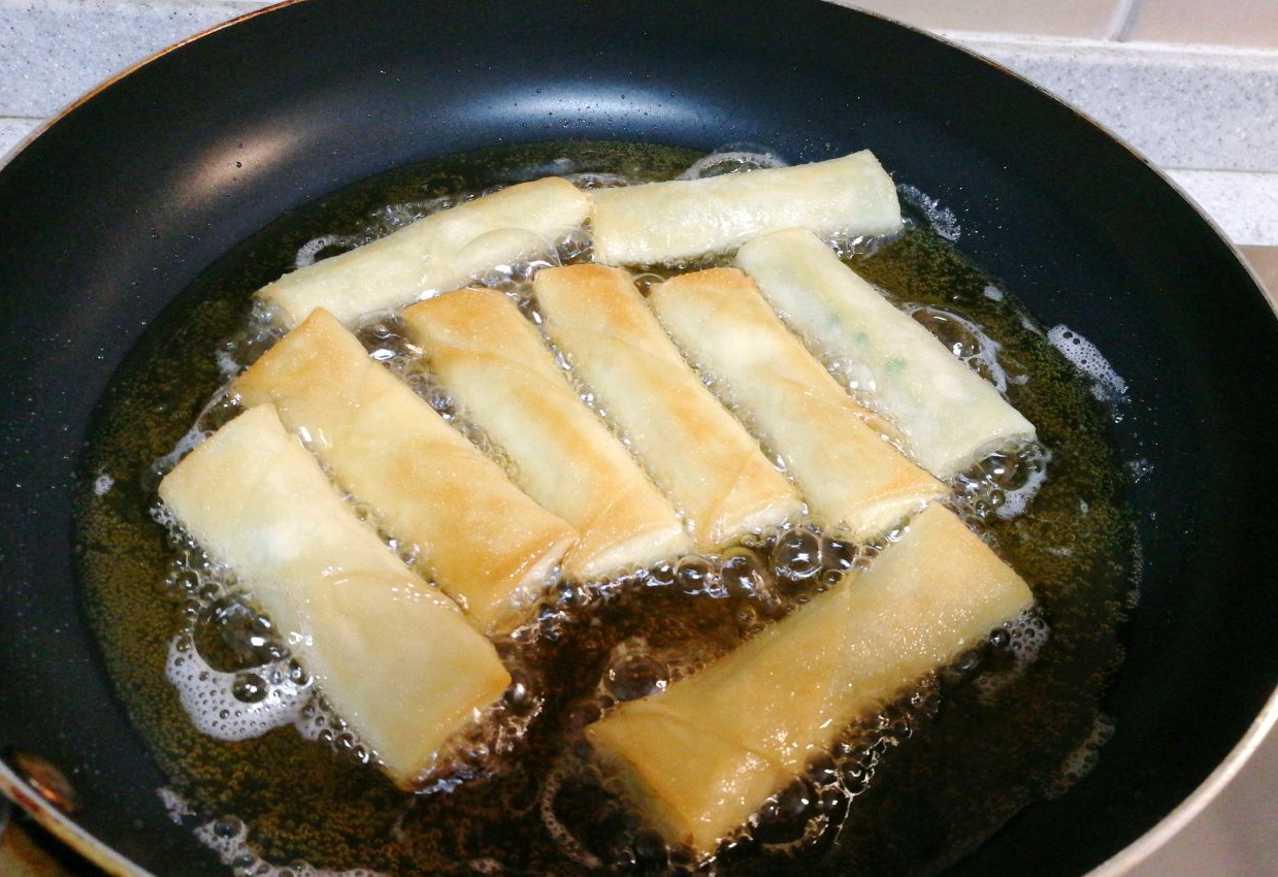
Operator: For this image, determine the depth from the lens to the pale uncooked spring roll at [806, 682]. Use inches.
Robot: 12.3 inches
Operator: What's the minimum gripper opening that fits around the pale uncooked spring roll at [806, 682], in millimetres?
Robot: 28 millimetres
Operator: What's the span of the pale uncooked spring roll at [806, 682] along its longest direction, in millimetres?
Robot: 95 millimetres
